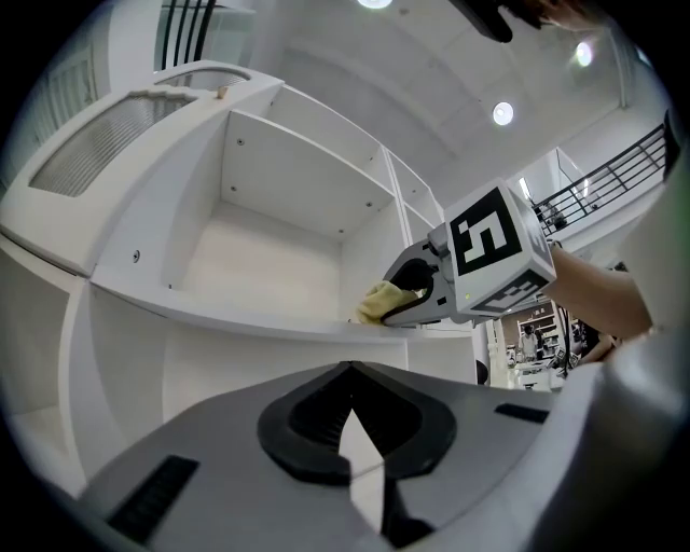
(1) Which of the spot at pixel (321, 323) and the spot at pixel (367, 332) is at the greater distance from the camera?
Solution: the spot at pixel (367, 332)
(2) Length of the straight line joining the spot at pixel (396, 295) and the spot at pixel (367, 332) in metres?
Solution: 0.058 meters
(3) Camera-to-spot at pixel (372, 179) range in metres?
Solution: 0.328 meters
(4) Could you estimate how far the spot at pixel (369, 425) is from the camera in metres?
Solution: 0.082 meters
